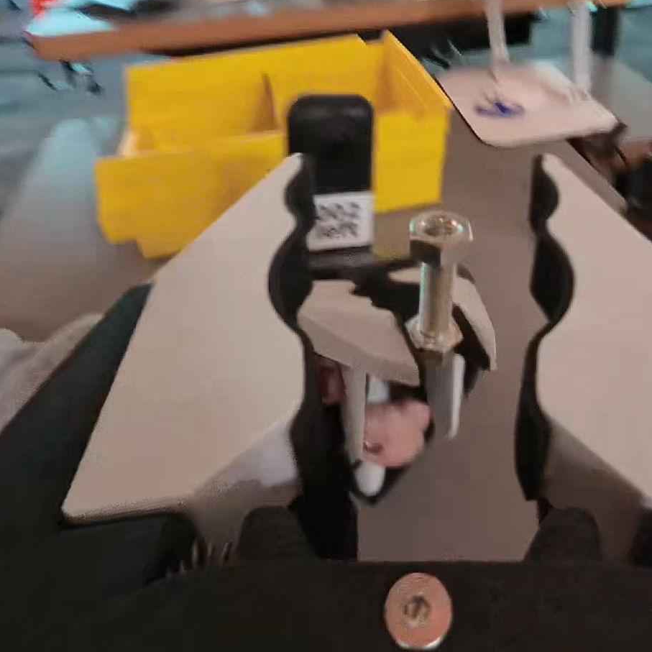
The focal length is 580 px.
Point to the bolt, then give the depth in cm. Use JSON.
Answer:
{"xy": [438, 273], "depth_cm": 15.5}

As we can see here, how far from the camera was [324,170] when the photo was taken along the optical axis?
0.937ft

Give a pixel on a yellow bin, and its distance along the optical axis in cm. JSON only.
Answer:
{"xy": [256, 154], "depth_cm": 45.4}

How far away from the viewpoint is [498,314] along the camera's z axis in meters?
0.415

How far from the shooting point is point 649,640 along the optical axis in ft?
0.165

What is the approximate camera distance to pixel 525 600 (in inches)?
2.14

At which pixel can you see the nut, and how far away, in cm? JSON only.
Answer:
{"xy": [432, 336], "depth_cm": 16.8}

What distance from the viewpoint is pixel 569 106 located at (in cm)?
61.5

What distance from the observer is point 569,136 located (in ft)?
1.895

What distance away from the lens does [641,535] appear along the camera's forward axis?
2.54 inches
